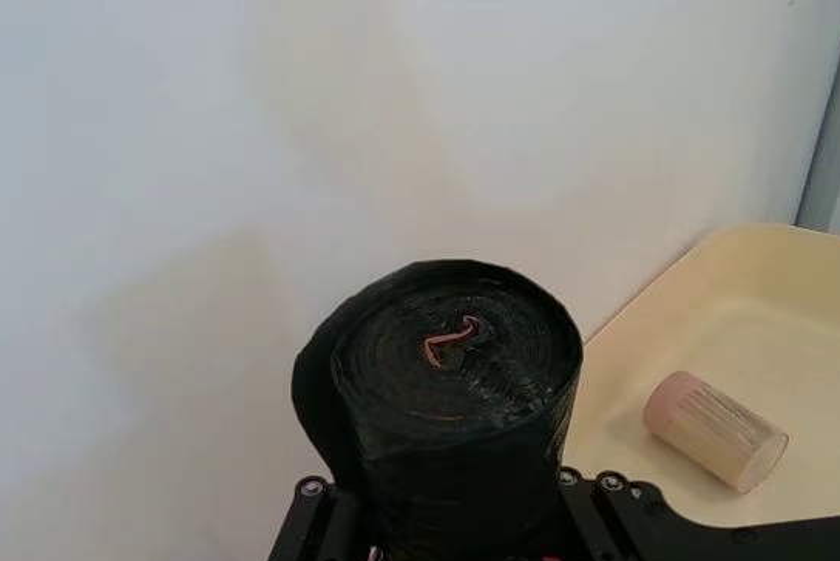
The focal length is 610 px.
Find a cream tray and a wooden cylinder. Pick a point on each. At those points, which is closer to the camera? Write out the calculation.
Cream tray: pixel (812, 295), depth: about 51.9 cm
Wooden cylinder: pixel (715, 431), depth: about 38.9 cm
Compare the depths: 38.9 < 51.9
Closer: wooden cylinder
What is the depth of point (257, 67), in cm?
18.0
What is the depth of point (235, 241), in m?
0.198
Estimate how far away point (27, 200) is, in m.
0.151
